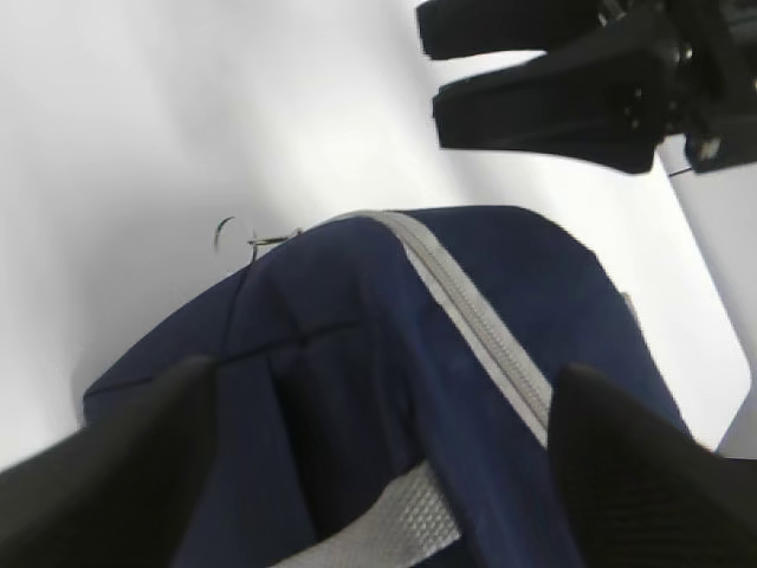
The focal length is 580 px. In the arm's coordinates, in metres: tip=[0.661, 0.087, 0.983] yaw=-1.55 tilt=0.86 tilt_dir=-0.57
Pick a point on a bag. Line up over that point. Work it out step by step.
Bag: at (393, 348)
Where the gripper would land: (147, 445)
Error right in the image ~ 0.018 m
Error up in the image ~ 0.024 m
Image right, in the arm's axes = (cos(yaw), sin(yaw)) = (cos(-1.55), sin(-1.55)) = (0.021, -1.000)
Image up, in the arm's axes = (-sin(yaw), cos(yaw)) = (1.000, 0.021)
Move = error right * image right + error up * image up = 0.018 * (0.021, -1.000) + 0.024 * (1.000, 0.021) = (0.024, -0.017) m
Goal = tip + move = (0.661, 0.087) + (0.024, -0.017) = (0.685, 0.070) m
Length of the move = sqrt(0.024**2 + (-0.017)**2) = 0.029 m
Lined up before moving (within 0.02 m)? 0.029 >= 0.02, so no
